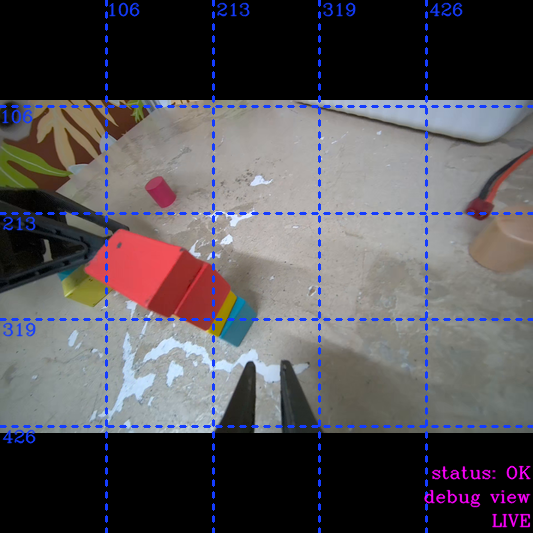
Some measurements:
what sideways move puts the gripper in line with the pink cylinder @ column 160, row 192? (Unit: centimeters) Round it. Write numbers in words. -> Left: fifteen centimetres.
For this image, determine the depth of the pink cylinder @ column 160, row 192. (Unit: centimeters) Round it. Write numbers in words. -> Twenty-seven centimetres.
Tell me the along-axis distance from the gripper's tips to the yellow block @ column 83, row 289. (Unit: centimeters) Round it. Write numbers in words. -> Eleven centimetres.
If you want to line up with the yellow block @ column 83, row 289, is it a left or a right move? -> Left.
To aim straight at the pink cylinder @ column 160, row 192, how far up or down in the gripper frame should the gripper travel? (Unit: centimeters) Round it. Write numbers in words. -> Up: five centimetres.
